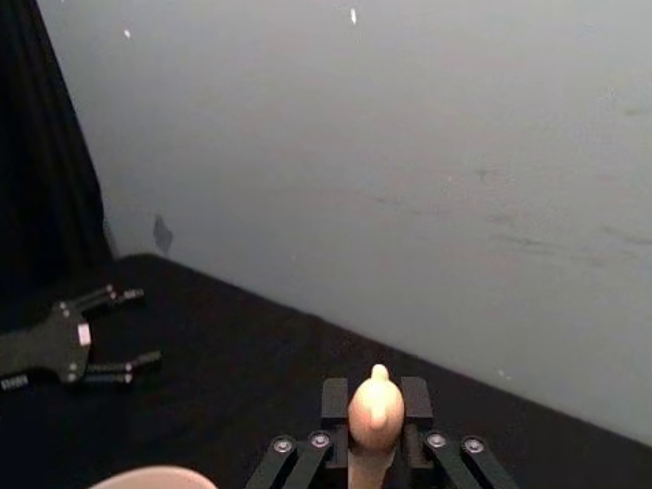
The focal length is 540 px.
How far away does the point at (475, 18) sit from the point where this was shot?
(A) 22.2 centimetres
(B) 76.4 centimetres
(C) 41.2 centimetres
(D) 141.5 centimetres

C

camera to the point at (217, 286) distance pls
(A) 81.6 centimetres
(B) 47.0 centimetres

A

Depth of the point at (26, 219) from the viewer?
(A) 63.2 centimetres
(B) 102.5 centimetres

B

